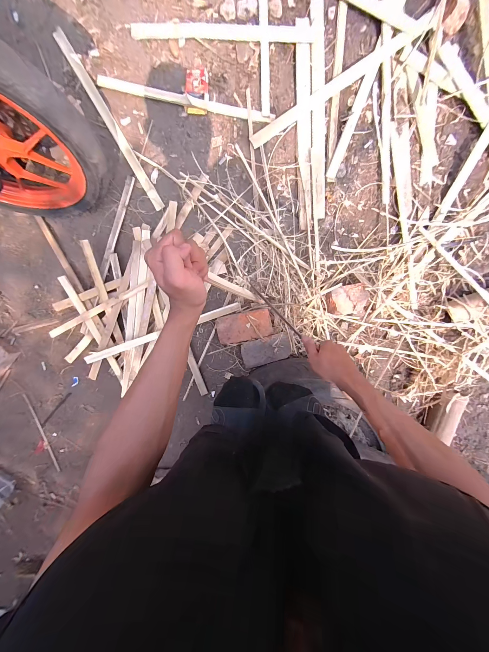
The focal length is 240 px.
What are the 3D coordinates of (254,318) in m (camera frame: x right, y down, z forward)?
(0.031, -0.025, 0.752)

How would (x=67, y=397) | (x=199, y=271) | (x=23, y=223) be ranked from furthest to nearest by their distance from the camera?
(x=67, y=397) → (x=23, y=223) → (x=199, y=271)

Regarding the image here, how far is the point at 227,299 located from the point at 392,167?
2.053 feet

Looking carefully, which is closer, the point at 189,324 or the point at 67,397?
the point at 189,324

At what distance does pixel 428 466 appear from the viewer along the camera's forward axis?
13.06 inches

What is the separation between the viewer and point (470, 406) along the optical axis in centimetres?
80.3

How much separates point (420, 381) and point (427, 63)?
879 mm

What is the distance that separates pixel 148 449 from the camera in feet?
1.023

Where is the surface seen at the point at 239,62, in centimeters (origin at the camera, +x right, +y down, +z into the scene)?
(-1.5, -74.9, 67.4)

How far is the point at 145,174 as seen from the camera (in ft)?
2.421

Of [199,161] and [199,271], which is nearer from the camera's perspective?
[199,271]

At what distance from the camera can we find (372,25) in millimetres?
651

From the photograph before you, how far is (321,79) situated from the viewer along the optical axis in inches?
26.19

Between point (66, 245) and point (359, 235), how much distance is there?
95.9 centimetres

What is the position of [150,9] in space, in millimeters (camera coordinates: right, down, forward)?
(-267, -897, 672)

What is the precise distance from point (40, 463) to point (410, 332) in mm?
1484

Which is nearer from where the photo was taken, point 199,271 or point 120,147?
point 199,271

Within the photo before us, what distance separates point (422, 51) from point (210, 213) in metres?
0.695

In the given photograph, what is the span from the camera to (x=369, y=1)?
632mm

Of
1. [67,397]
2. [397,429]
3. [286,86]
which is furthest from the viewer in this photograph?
[67,397]

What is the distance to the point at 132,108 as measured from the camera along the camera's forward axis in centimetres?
71.8

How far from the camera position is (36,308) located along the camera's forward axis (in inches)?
32.24

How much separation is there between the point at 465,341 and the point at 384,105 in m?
0.717
